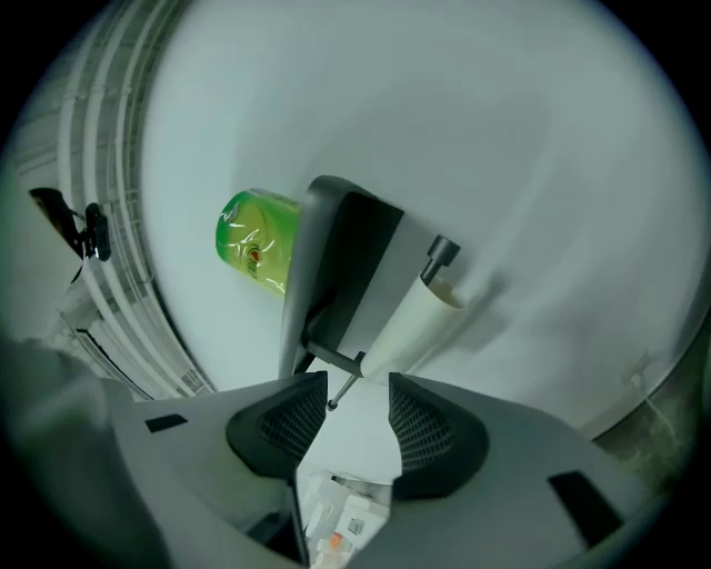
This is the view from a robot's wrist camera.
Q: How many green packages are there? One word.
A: One
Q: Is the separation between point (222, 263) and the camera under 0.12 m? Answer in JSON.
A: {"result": false}
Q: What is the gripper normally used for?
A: Grasping and holding objects.
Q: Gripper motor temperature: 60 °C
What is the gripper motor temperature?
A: The gripper motor temperature is 60 °C.
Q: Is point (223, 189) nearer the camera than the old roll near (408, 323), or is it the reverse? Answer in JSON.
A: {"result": "old roll near (408, 323)"}
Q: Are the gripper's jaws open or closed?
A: The gripper's jaws are open.
